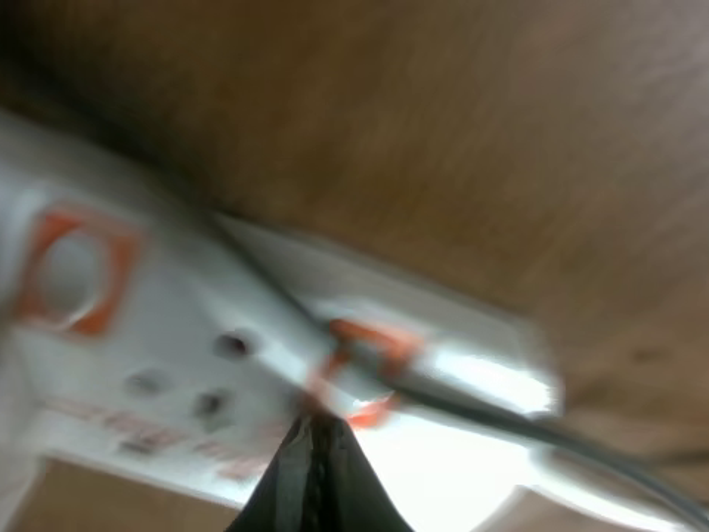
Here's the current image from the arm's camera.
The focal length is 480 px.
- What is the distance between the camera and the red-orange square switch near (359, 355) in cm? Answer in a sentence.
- From where the picture was taken, the red-orange square switch near (359, 355) is about 9.1 centimeters away.
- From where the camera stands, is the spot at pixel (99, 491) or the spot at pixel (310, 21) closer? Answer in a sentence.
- Looking at the spot at pixel (99, 491) and the spot at pixel (310, 21), the camera sits closer to the spot at pixel (310, 21).
